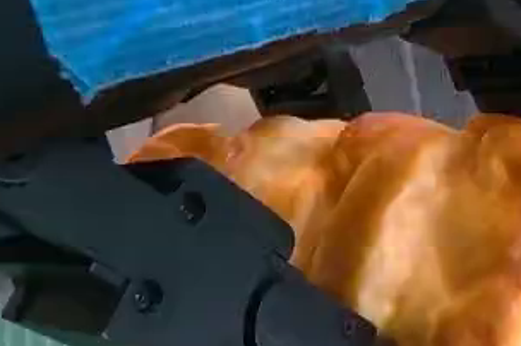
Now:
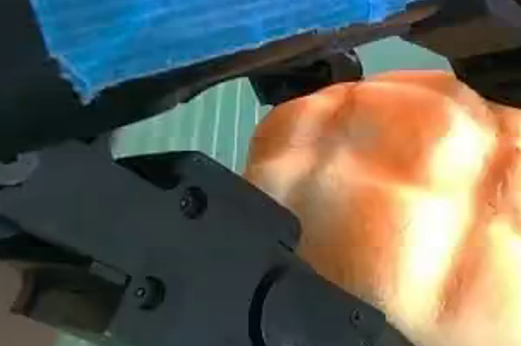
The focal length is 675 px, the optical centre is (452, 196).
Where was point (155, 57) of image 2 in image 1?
on the gripper
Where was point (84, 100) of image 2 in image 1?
on the gripper
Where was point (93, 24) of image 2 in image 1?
on the gripper
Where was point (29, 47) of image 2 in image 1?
on the gripper
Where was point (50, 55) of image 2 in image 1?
on the gripper
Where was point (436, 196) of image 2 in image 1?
moved
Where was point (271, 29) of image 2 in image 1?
on the gripper
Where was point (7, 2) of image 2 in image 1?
on the gripper
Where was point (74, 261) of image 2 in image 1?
on the gripper
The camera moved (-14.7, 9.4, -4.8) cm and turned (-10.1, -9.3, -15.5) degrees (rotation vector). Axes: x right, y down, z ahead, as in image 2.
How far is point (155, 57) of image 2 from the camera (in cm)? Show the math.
Match in image 1: it moves with the camera, so can't triangulate
Depth ≈ 5.8 cm
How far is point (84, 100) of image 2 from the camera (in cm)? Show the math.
Match in image 1: it moves with the camera, so can't triangulate
Depth ≈ 5.6 cm
